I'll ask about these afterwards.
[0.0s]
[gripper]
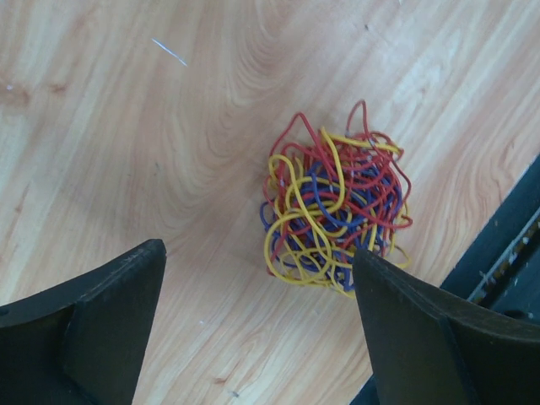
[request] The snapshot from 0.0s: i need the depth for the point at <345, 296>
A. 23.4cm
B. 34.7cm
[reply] A
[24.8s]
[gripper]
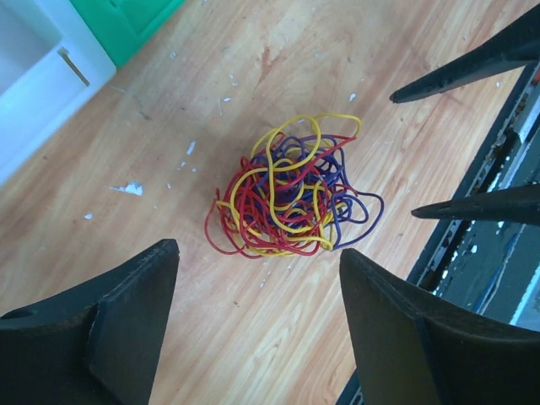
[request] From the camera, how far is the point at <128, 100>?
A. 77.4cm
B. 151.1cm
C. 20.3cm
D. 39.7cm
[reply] C
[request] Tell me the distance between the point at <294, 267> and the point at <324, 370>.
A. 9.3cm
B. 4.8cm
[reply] A
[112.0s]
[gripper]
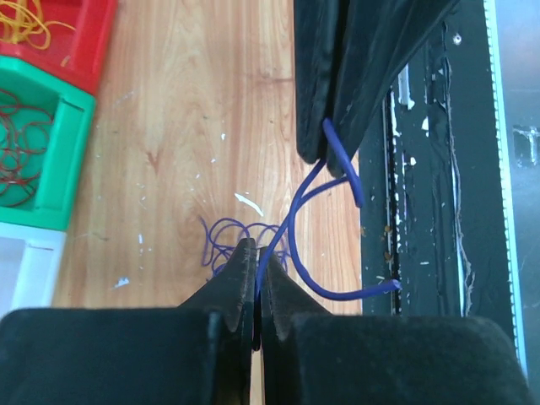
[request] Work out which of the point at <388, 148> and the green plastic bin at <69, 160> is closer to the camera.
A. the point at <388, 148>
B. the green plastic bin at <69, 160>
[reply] B
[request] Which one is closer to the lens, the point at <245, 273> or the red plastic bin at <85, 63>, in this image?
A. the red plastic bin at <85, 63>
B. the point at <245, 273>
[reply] B
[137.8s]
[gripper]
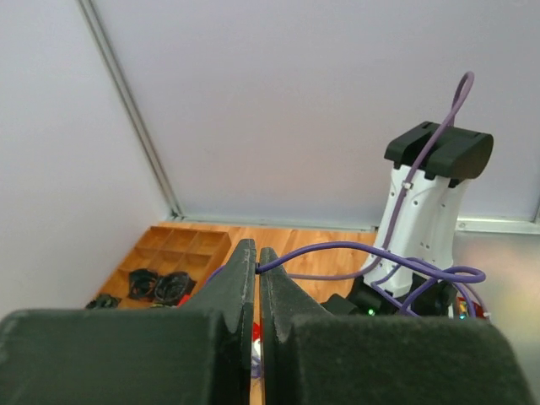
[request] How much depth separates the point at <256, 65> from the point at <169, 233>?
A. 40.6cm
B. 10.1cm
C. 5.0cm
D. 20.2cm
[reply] D
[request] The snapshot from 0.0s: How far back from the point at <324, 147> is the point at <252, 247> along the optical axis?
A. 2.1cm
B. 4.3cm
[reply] B
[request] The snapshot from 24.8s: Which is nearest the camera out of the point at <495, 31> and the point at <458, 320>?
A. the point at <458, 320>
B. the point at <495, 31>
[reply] A
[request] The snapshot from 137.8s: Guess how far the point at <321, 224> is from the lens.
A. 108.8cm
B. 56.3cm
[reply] A
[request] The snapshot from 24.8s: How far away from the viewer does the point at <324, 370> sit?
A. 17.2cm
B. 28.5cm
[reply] B
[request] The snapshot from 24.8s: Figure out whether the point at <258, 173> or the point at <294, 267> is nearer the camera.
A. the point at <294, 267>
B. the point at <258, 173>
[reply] B
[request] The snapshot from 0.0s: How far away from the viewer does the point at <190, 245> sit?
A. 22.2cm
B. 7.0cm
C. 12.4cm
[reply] A
